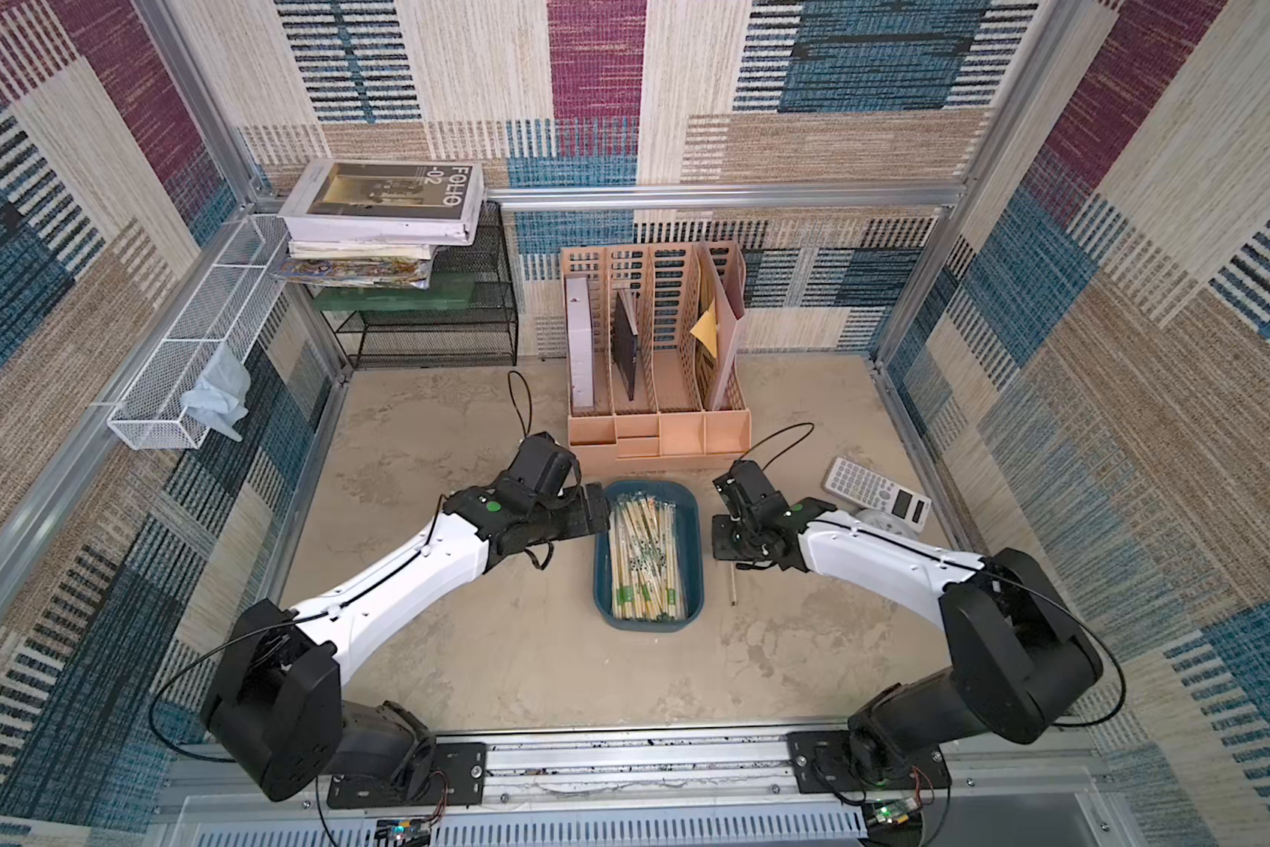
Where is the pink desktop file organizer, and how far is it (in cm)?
(655, 358), 124.7 cm
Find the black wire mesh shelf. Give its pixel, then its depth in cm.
(477, 335), 122.7 cm
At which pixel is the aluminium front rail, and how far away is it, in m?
(741, 774), 0.753 m
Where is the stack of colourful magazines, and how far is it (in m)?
(347, 266), 0.840 m
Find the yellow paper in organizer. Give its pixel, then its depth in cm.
(705, 329), 90.8 cm
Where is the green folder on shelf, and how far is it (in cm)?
(444, 291), 102.5 cm
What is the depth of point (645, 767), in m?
0.77
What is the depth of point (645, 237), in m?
1.06
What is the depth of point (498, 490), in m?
0.65
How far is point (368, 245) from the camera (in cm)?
83.7
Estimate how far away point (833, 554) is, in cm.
59.9
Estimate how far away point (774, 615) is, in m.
0.89
